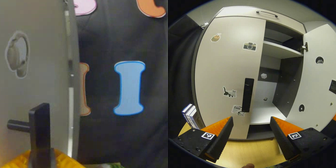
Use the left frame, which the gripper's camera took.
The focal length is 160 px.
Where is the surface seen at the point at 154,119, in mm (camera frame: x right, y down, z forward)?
(241, 128, 461)

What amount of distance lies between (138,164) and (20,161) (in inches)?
22.57

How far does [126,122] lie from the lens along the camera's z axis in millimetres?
484

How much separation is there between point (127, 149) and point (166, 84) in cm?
28.4

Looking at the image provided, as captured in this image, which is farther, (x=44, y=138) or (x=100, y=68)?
(x=100, y=68)

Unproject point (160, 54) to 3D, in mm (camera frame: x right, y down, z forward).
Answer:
(249, -102, 433)

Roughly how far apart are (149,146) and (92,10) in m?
0.572

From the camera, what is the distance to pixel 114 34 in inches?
18.22

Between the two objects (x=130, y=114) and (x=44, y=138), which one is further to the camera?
(x=130, y=114)

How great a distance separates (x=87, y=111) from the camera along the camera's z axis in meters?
0.506

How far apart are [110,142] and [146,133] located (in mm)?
133

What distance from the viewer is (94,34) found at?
47.9 cm

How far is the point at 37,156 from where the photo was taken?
0.109 meters

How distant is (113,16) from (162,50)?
0.197m

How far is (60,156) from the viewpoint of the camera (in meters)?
0.118

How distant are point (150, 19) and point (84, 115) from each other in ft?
1.385

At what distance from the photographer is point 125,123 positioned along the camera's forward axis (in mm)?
486

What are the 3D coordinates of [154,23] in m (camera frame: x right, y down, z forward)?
(0.241, -0.213, 0.425)

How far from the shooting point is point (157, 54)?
437mm

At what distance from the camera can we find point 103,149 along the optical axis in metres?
0.515
